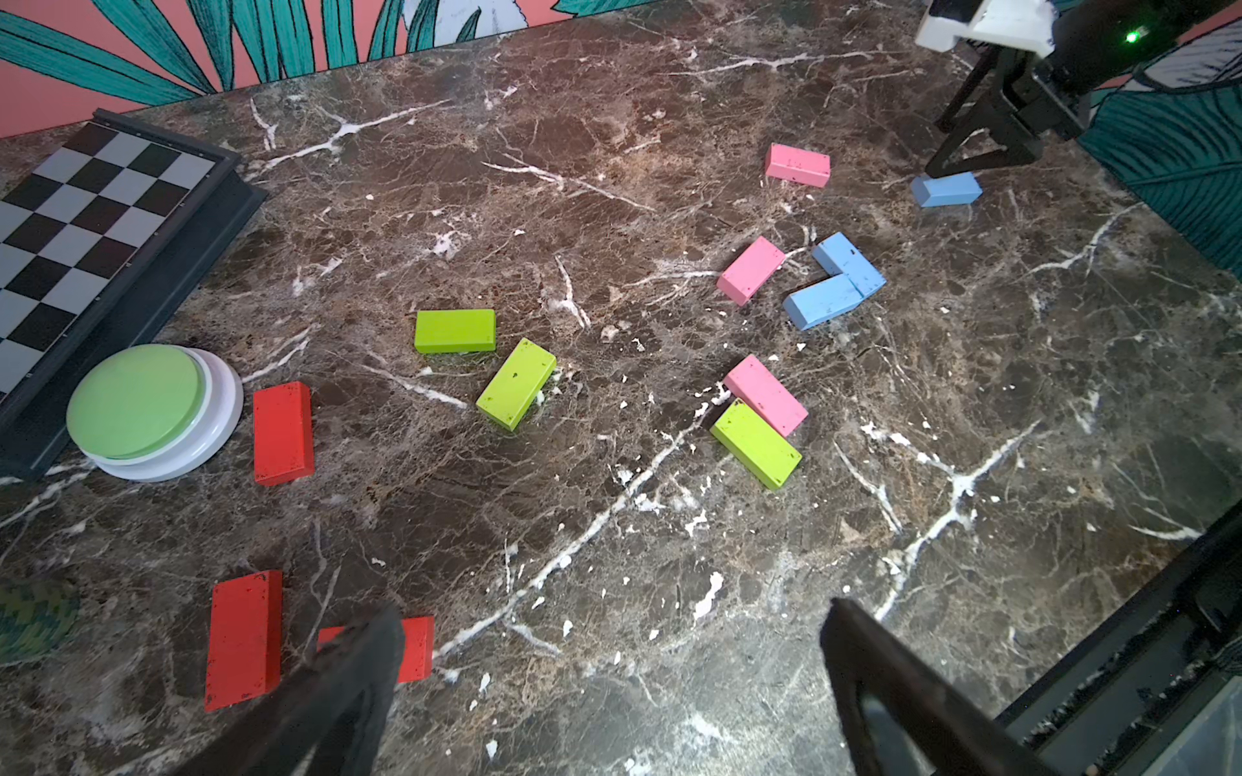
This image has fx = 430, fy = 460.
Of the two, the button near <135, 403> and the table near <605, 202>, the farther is the table.
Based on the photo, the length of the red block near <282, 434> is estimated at 6.3 cm.
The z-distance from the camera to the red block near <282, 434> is 28.9 cm.
